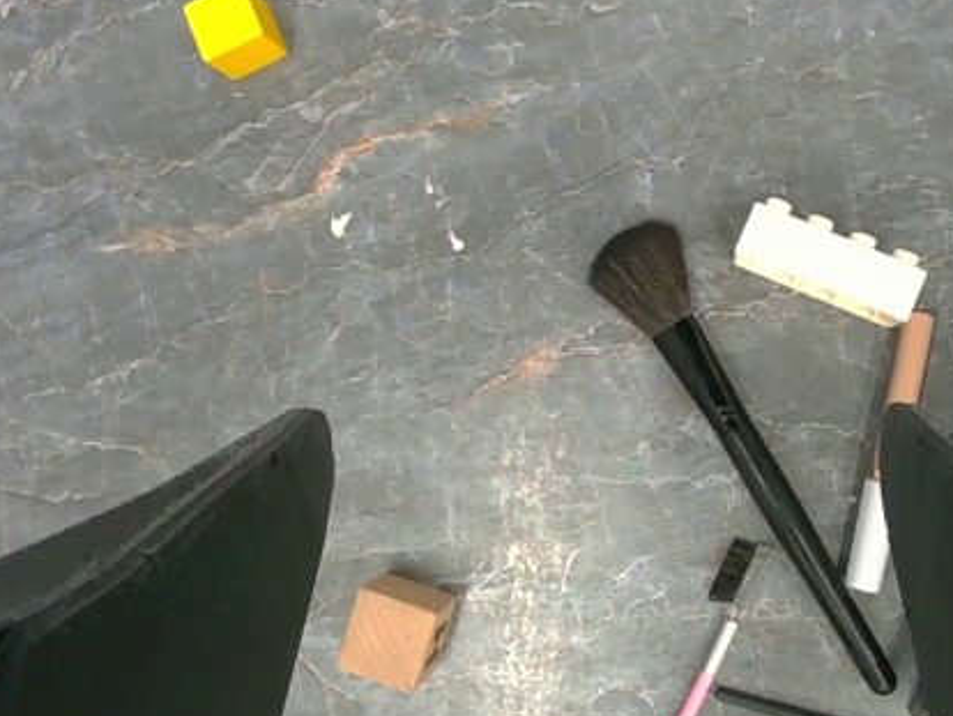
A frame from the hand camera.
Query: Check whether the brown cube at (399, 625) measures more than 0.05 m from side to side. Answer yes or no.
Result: no
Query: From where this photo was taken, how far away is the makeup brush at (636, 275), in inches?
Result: about 14.3 in
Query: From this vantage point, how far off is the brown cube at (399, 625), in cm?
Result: about 34.8 cm
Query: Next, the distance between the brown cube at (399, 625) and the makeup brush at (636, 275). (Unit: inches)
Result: about 5.9 in
